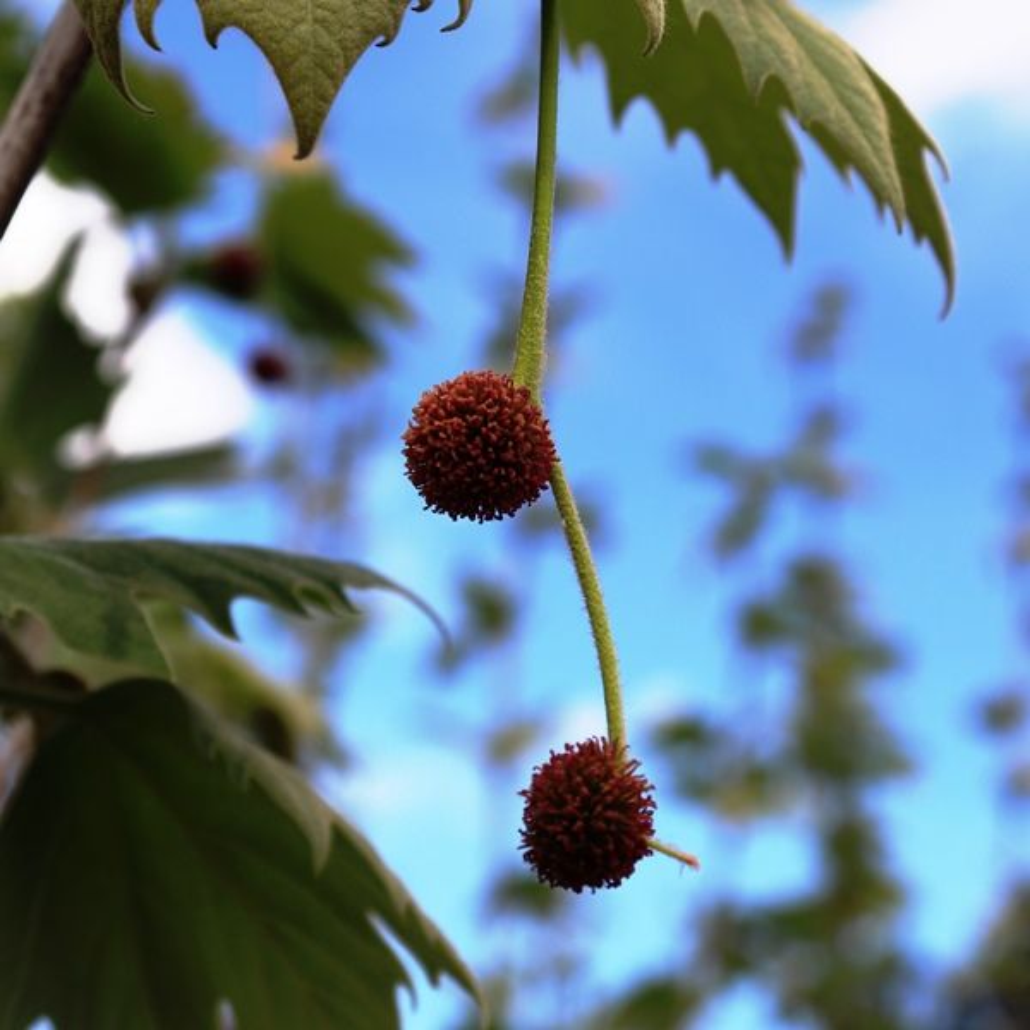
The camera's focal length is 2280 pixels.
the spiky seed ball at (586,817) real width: 19 mm
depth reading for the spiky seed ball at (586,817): 325 mm
